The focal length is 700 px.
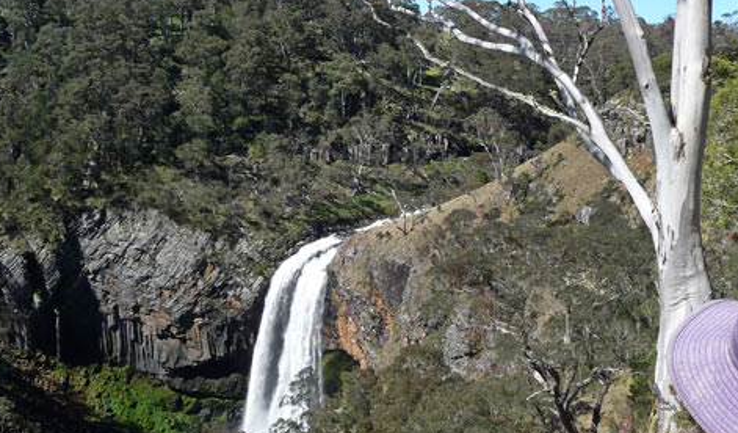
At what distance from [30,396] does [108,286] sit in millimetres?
5214

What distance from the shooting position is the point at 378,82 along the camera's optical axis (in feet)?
146

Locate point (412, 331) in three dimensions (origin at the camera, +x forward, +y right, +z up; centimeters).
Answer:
(2505, 160, -415)

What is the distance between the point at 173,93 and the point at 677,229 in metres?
38.7

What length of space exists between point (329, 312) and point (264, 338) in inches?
120

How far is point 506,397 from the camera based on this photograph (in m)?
14.8

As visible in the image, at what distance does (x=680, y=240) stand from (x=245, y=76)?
128 ft

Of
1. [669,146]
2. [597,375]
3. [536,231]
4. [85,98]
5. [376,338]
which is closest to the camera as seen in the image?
[669,146]

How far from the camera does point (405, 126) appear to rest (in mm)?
43373

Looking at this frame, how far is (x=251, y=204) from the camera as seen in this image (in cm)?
3302

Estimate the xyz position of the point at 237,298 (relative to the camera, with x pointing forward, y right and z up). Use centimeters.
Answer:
(2953, -540, -343)

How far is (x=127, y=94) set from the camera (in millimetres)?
35748

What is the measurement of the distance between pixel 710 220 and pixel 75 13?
4428 cm

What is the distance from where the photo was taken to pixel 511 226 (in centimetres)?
2157

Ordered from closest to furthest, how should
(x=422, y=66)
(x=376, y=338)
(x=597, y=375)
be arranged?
(x=597, y=375) < (x=376, y=338) < (x=422, y=66)

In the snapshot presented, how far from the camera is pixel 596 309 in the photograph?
15.4m

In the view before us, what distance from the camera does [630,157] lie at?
80.4 feet

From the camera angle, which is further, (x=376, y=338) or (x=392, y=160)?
(x=392, y=160)

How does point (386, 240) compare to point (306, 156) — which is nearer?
point (386, 240)

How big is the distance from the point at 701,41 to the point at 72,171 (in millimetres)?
31310

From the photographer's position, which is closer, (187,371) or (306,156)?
(187,371)

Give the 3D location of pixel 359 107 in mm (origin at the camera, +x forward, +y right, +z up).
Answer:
(44874, -522, 6865)

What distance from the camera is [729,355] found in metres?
1.13
